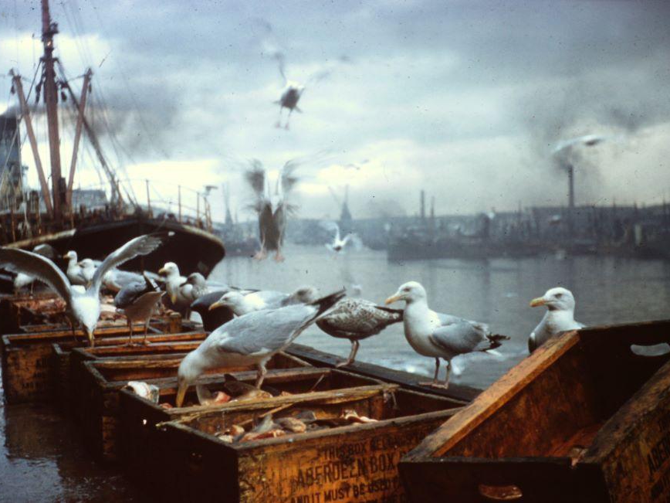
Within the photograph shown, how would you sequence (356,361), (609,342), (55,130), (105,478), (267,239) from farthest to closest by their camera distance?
(55,130)
(267,239)
(356,361)
(105,478)
(609,342)

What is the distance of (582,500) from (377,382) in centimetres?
199

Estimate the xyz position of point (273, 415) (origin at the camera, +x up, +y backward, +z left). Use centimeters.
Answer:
(-73, -330, 27)

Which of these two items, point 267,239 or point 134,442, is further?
point 267,239

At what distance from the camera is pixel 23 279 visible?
608 inches

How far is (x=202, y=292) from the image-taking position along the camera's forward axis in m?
9.28

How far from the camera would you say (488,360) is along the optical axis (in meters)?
23.8

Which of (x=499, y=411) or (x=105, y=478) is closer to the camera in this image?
(x=499, y=411)

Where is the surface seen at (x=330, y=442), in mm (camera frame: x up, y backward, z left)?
(-661, -2559, 15)

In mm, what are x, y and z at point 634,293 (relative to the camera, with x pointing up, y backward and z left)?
(-2513, -43468, -17741)

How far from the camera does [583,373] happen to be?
290 cm

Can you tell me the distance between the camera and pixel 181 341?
5.80 metres

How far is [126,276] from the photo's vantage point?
9.93m

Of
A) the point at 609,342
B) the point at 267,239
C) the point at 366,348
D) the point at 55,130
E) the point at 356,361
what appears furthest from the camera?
the point at 55,130

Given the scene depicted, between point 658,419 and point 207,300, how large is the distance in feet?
19.4

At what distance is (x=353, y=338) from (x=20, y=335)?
2.65 metres

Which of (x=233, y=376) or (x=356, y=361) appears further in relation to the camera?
(x=356, y=361)

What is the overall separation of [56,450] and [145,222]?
21552 millimetres

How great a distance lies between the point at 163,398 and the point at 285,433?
3.51ft

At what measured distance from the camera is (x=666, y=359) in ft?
8.81

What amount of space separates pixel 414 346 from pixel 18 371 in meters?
2.90

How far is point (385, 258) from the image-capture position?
7151 centimetres

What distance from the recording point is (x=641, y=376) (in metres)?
2.87
